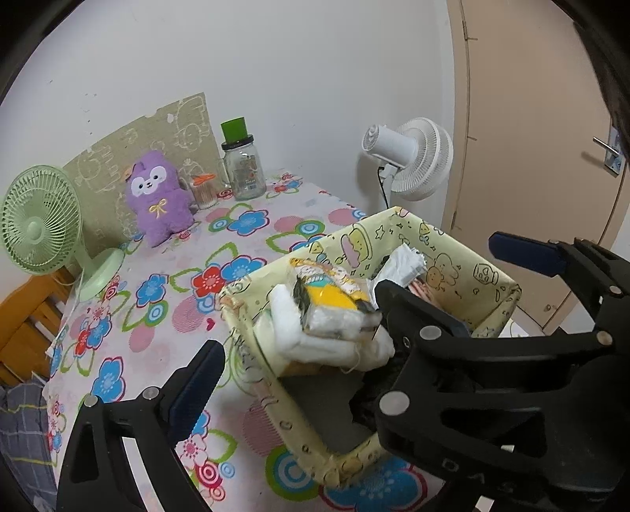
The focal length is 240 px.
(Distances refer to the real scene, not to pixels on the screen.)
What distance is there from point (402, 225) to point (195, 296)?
289mm

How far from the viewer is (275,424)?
106mm

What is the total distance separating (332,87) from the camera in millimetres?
574

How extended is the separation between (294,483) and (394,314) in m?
0.177

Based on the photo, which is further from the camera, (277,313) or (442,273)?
(442,273)

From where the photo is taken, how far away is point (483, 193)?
36.07 inches

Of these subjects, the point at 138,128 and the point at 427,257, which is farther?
the point at 138,128

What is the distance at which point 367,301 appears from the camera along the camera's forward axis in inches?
6.33

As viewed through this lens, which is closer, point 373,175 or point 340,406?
point 340,406

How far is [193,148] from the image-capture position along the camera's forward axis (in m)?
0.495

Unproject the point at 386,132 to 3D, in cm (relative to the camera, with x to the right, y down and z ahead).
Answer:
(19.6, -40.7, 58.7)

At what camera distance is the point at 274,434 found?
0.183 m

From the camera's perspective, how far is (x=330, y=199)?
0.472 m

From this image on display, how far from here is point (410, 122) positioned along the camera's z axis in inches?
25.22

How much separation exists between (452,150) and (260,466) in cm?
80.1

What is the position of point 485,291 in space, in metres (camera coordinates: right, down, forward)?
(0.145, 0.014, 0.172)

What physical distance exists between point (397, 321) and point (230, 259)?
0.334m
